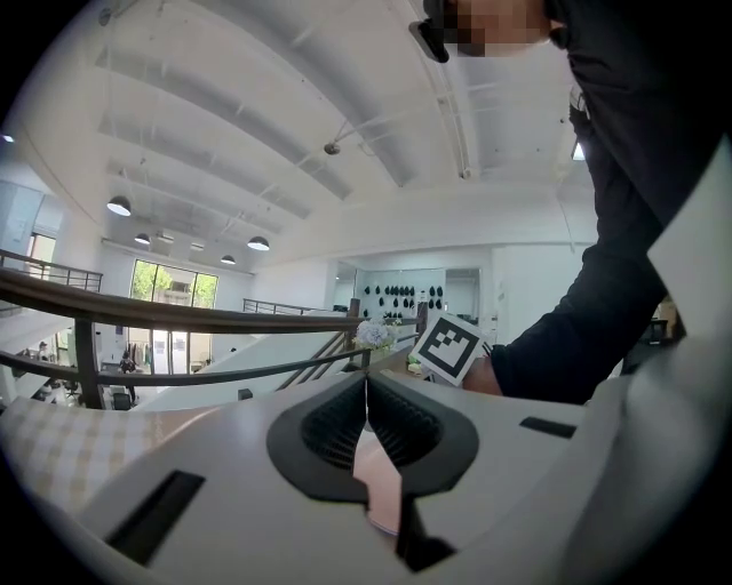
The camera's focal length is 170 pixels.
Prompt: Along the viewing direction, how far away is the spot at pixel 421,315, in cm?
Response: 264 centimeters.

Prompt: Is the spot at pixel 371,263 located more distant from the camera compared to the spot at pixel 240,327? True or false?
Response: True

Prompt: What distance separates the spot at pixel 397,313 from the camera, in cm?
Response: 490 centimeters.

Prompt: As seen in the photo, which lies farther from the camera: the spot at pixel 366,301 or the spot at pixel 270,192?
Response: My answer is the spot at pixel 366,301.

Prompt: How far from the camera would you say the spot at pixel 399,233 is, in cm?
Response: That's 308 centimeters.

